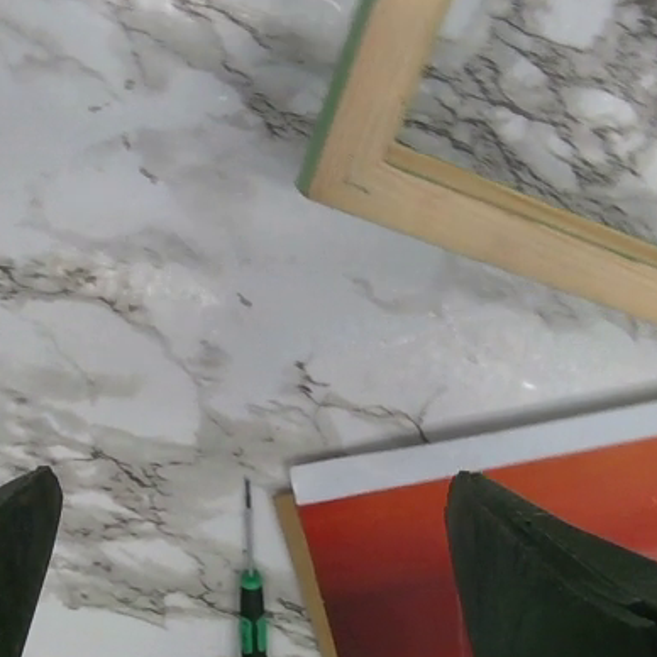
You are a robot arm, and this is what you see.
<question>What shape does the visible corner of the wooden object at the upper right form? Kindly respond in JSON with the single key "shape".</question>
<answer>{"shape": "L-shaped"}</answer>
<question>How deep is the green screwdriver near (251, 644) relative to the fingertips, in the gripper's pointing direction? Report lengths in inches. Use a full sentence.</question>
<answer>The green screwdriver near (251, 644) lies ahead of the gripper tips, along the gripper axis, by 1.2 inches.</answer>
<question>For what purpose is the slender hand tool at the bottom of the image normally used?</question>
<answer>Turning small screws</answer>
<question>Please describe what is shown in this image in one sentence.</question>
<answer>A marbled surface holds part of a light wooden frame with a green outer edge, a slim black and green screwdriver, and a red and white flat item, with dark gripper fingers visible at the lower edges.</answer>
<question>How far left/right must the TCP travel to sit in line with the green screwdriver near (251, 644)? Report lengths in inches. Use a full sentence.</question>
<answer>The left/right displacement of the green screwdriver near (251, 644) relative to the tool tip is 0.3 inches left.</answer>
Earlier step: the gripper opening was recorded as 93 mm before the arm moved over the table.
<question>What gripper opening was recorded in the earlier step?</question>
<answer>93 mm</answer>
